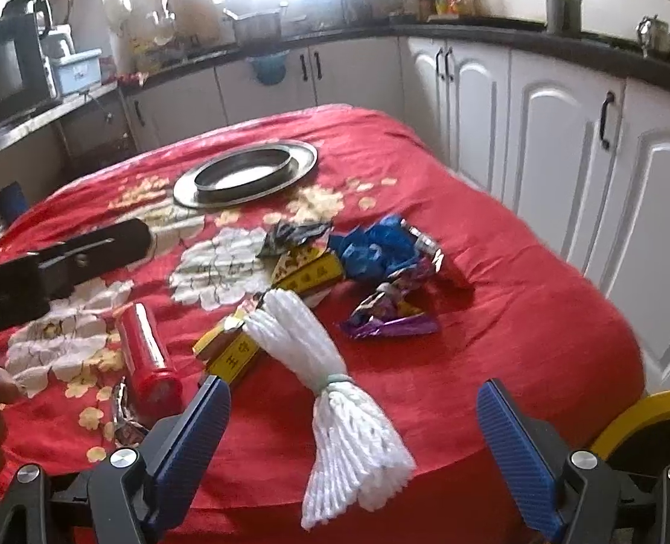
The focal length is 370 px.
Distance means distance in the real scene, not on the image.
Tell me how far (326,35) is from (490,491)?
166.2 cm

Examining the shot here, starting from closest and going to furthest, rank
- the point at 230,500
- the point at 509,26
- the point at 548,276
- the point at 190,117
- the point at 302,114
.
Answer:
the point at 230,500
the point at 548,276
the point at 302,114
the point at 509,26
the point at 190,117

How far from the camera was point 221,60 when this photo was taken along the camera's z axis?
52.59 inches

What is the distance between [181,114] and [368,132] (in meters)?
1.248

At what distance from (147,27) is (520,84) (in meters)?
1.651

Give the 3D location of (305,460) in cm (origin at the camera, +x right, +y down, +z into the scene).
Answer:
(-1.6, 9.7, 17.4)

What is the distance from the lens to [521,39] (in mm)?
689

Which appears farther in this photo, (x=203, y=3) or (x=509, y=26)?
(x=203, y=3)

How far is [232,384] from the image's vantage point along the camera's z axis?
8.52 inches

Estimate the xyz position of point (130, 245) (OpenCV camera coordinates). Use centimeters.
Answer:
(-8.5, -1.2, 13.6)

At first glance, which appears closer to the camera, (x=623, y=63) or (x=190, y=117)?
(x=623, y=63)

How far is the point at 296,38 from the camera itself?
1.366 metres

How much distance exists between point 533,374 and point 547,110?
2.625 ft

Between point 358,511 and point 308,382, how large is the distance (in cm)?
7.3

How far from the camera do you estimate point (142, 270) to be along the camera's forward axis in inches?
13.04

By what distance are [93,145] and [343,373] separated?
1711 millimetres

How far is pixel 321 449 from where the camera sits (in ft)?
0.525

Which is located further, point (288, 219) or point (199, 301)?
point (288, 219)

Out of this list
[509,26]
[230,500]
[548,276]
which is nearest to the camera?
[230,500]

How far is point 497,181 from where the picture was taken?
41.64 inches

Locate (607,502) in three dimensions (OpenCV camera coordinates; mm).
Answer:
(55, 47, 49)

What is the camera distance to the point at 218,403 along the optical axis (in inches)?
4.15

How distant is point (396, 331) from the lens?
0.735 feet
